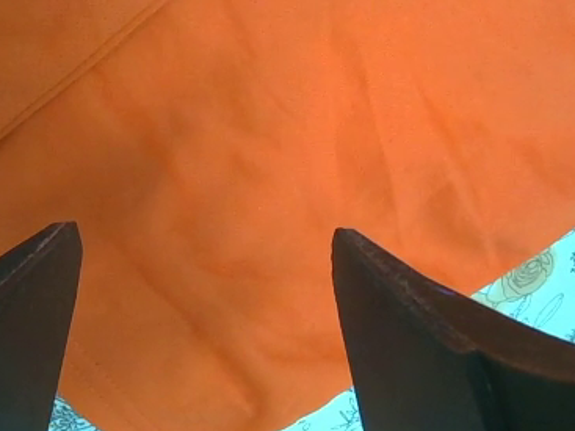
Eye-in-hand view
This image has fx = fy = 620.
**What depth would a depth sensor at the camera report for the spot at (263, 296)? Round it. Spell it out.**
twenty-three centimetres

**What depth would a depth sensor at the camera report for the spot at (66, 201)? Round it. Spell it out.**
nineteen centimetres

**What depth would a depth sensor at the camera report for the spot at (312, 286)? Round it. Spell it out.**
twenty-four centimetres

